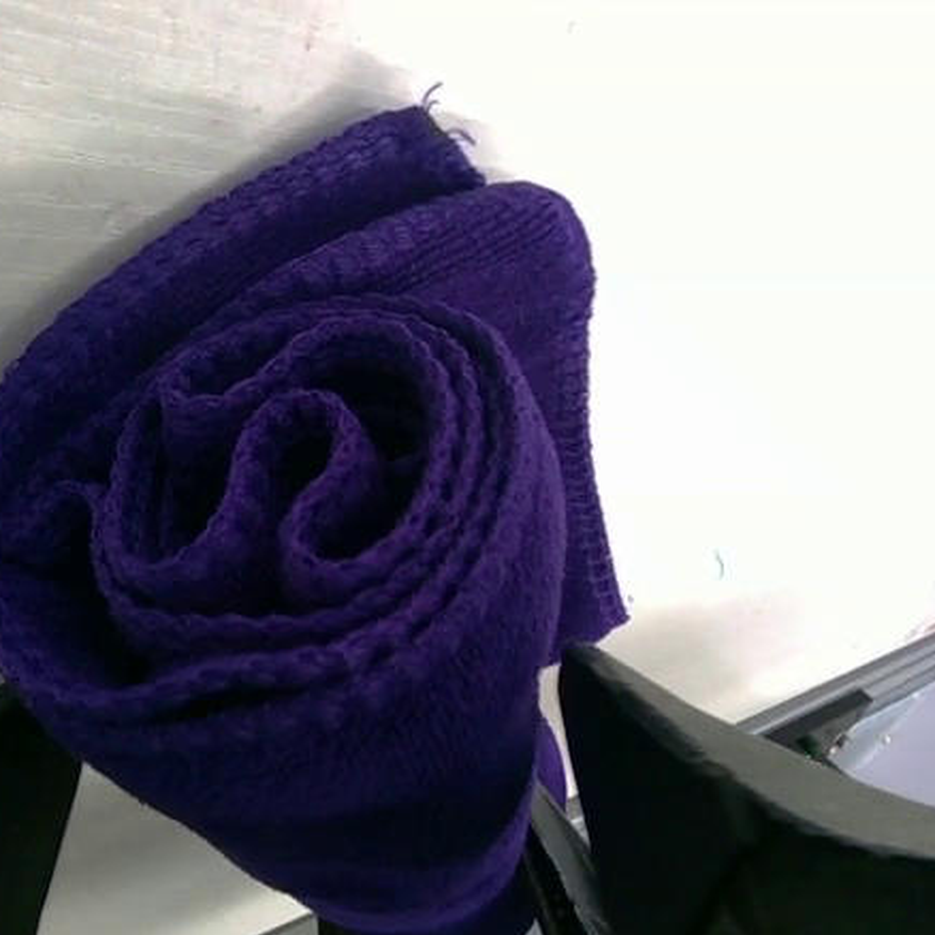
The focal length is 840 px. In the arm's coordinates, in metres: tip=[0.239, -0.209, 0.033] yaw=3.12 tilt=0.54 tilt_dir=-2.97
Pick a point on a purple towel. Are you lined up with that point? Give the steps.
Purple towel: at (278, 543)
Where the gripper would land: (272, 575)
Gap right in the image ≈ -0.018 m
Gap up in the image ≈ 0.058 m
Image right, in the arm's axes = (cos(yaw), sin(yaw)) = (cos(3.12), sin(3.12)) = (-1.000, 0.022)
Image up, in the arm's axes = (-sin(yaw), cos(yaw)) = (-0.022, -1.000)
Move = gap right · image right + gap up · image up = -0.018 · (-1.000, 0.022) + 0.058 · (-0.022, -1.000) = (0.017, -0.058) m
Target = tip + move = (0.239, -0.209) + (0.017, -0.058) = (0.256, -0.267) m
Distance to move = √(0.017² + (-0.058)²) = 0.060 m
Lined up (within 0.02 m)? 0.060 ≥ 0.02, so no
